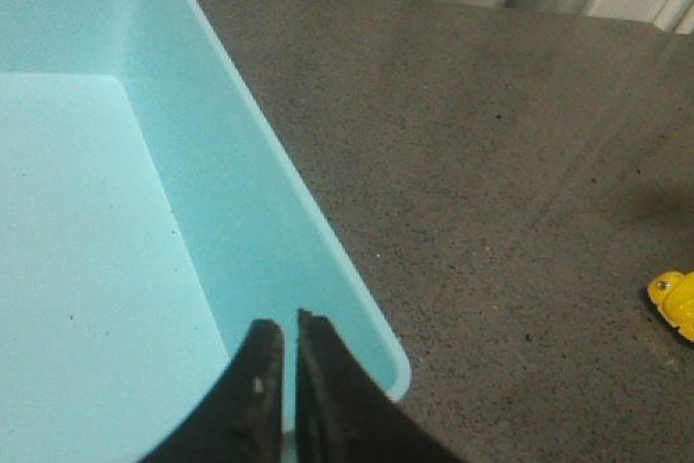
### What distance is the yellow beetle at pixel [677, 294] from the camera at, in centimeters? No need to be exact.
Approximately 39 cm

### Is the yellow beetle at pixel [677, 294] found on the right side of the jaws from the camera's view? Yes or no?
Yes

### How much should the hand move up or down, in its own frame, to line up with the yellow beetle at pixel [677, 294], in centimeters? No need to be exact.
Down: 11 cm

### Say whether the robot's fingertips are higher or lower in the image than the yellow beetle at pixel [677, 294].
Lower

